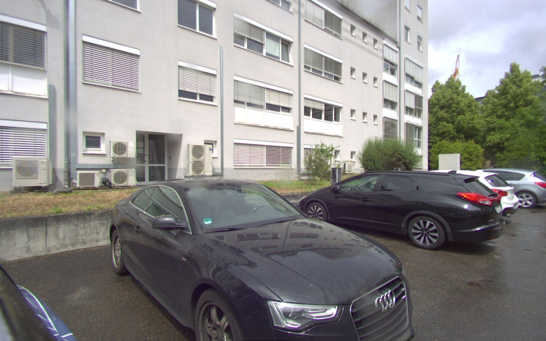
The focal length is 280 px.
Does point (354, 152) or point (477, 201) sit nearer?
point (477, 201)

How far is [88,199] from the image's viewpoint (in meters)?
6.84

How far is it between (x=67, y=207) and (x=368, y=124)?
21.3 m

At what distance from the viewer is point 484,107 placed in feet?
137

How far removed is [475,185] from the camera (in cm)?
499

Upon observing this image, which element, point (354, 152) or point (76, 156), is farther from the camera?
point (354, 152)

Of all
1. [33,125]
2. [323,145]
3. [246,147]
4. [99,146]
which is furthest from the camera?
[323,145]

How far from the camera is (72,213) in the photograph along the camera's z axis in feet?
16.6

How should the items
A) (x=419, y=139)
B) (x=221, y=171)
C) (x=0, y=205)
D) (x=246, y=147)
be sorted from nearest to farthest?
(x=0, y=205)
(x=221, y=171)
(x=246, y=147)
(x=419, y=139)

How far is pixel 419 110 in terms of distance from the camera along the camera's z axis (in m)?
29.8

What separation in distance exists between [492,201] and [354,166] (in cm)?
1561

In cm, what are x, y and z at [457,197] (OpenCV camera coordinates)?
(341, 49, 514)

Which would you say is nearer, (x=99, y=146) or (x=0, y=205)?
(x=0, y=205)

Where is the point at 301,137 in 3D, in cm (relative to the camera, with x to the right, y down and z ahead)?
(196, -186, 1724)

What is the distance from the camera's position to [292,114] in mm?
16882

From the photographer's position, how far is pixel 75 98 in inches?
378

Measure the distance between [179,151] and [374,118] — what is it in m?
17.5

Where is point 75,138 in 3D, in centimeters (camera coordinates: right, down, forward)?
(-651, -100, 956)

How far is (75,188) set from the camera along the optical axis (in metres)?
9.29

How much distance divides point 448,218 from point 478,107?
41683mm

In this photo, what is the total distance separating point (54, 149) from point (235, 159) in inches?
286

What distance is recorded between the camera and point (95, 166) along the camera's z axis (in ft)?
32.6

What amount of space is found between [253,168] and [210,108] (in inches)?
144
